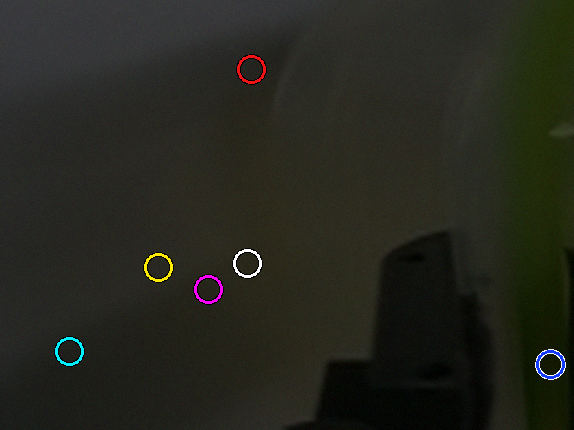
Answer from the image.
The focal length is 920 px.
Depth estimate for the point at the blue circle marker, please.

98 mm.

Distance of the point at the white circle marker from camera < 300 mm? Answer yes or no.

Yes.

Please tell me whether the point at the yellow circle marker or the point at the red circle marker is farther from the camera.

The point at the red circle marker.

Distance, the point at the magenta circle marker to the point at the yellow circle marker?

9 mm.

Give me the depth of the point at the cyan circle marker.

145 mm.

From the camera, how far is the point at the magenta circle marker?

159 mm.

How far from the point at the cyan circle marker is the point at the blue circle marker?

78 mm.

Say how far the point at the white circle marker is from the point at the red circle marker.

42 mm.

